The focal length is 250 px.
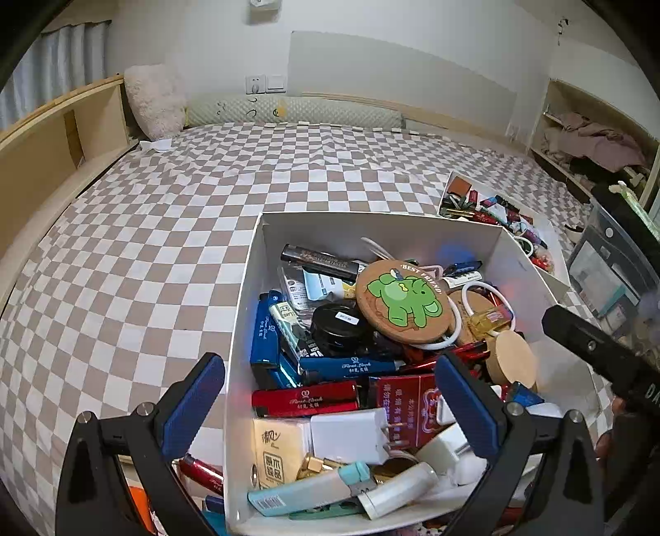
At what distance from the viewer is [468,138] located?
932mm

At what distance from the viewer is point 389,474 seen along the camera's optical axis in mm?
127

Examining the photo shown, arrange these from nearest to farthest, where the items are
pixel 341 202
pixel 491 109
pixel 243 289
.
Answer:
pixel 243 289
pixel 341 202
pixel 491 109

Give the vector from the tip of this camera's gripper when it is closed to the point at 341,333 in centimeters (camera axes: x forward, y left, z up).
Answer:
(7.1, -1.1, -0.6)

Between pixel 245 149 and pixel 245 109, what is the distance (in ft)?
1.023

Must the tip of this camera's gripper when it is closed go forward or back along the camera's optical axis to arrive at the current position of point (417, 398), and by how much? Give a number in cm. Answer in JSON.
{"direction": "forward", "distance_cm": 2.6}

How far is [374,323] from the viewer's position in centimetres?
20.0

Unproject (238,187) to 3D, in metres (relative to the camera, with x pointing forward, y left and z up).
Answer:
(0.477, 0.186, 0.197)

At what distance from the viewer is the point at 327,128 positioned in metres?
0.772

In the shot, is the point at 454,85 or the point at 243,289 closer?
the point at 243,289

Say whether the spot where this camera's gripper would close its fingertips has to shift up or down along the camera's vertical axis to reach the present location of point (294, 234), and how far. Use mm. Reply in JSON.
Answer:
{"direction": "up", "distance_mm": 85}

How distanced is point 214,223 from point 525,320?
0.485 m

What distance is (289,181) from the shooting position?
0.498 metres

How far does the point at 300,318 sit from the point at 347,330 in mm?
41

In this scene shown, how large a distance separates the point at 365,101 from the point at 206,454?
120.9cm

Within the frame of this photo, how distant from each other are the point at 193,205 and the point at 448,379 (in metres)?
0.494

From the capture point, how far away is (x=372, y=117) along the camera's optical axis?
2.737 ft

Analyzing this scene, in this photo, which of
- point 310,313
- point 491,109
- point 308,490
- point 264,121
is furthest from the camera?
point 491,109

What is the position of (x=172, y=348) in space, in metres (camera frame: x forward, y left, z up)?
(0.245, 0.179, -0.076)

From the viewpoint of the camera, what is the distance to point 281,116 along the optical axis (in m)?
0.790

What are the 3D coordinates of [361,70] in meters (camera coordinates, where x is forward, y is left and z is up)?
(0.773, -0.138, 0.884)

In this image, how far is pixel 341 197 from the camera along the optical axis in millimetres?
472

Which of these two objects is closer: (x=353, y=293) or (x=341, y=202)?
(x=353, y=293)

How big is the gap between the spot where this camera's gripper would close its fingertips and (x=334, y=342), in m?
0.071

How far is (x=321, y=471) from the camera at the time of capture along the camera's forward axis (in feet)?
0.397

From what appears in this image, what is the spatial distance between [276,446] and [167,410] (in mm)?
107

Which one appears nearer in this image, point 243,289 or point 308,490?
point 308,490
